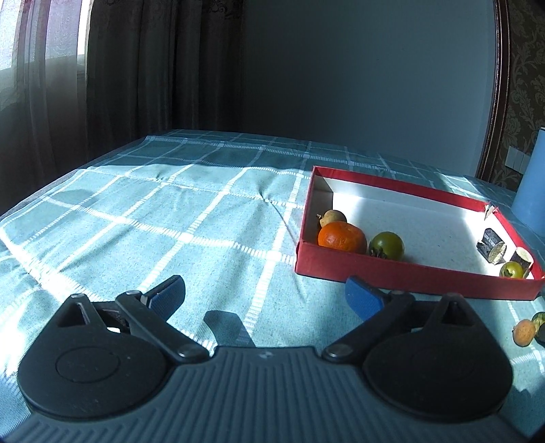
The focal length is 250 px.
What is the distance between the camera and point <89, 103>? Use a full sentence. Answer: The camera sees point <89, 103> at a depth of 57.9 cm.
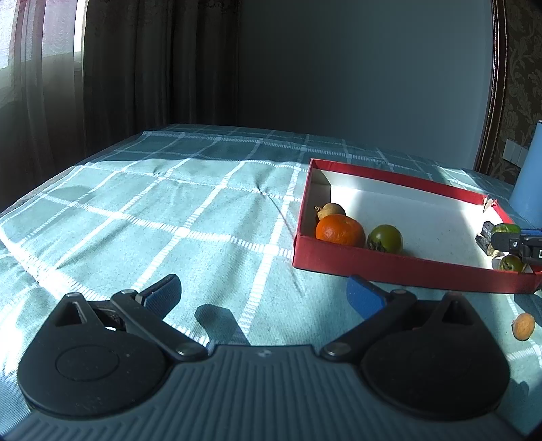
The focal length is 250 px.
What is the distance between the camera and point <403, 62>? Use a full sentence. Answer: The camera sees point <403, 62> at a depth of 83.2 cm.
